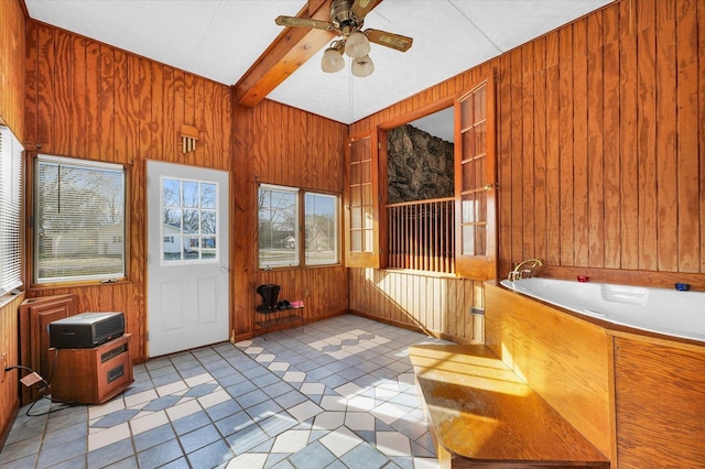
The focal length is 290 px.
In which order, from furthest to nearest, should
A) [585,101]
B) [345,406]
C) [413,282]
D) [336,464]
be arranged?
[413,282] → [585,101] → [345,406] → [336,464]

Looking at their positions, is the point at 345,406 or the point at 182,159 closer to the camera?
the point at 345,406

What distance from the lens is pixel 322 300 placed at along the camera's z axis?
4434 mm

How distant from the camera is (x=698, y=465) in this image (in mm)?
1074

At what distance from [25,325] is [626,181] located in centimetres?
468

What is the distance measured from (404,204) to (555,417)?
9.53 ft

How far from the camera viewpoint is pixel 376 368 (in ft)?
9.02

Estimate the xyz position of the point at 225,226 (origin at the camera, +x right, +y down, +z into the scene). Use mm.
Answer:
(-1507, -98, 3484)

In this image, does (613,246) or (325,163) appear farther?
(325,163)

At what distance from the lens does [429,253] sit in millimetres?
3850

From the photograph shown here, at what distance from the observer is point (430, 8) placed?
2.38 m

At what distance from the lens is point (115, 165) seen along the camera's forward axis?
2.81m

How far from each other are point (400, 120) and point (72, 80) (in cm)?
345

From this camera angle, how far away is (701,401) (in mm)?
1067

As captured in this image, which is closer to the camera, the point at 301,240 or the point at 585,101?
the point at 585,101

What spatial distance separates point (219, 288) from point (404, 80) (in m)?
3.27

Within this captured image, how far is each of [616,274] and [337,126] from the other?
3917mm

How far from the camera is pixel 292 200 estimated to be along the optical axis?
4.22 metres

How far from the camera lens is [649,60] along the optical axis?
2.19 metres

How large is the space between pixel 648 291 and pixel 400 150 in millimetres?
4052

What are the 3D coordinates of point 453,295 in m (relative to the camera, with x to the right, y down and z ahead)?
(1.18, 0.72, 3.46)

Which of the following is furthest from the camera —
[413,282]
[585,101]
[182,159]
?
[413,282]

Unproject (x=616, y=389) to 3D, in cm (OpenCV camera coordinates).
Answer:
(112, 66, 125)
